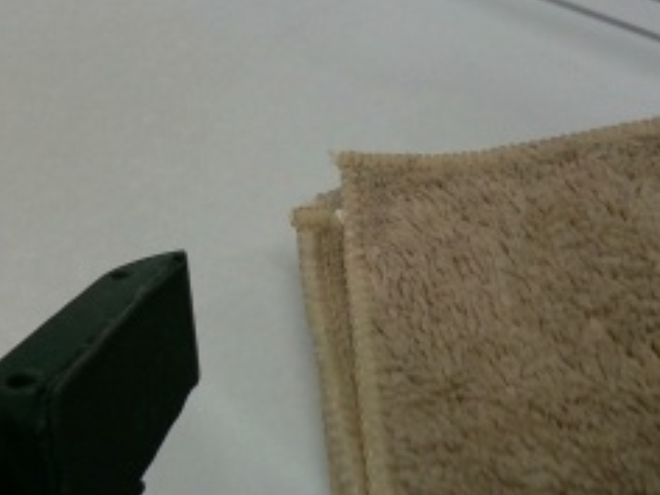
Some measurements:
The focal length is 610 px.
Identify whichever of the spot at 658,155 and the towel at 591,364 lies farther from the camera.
spot at 658,155
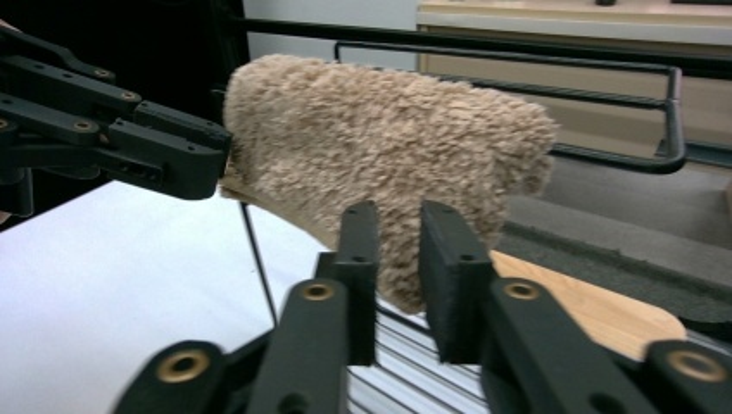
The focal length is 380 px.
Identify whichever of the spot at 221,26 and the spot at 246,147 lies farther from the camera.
spot at 221,26
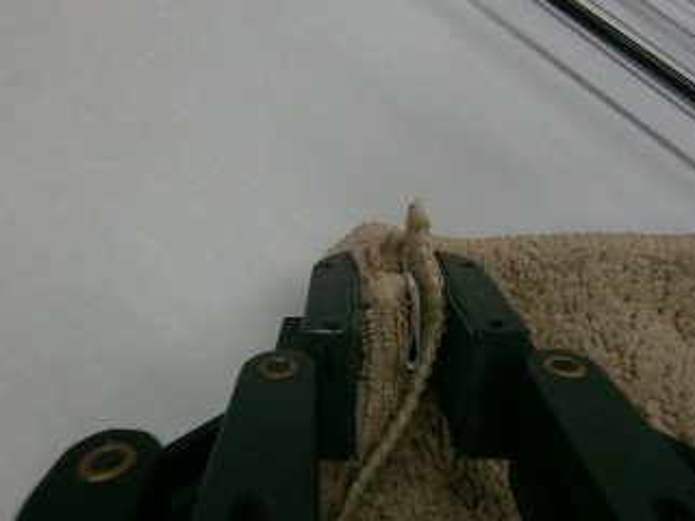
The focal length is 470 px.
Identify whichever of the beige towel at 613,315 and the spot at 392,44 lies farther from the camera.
spot at 392,44
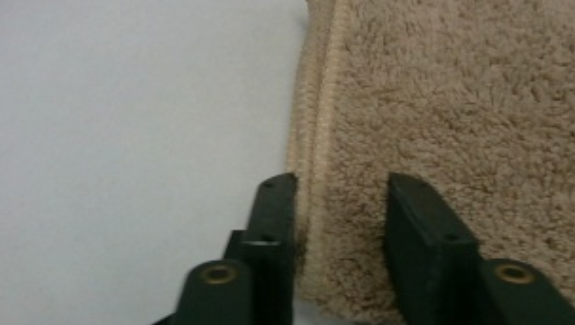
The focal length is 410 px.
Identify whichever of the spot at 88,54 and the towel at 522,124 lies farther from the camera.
spot at 88,54
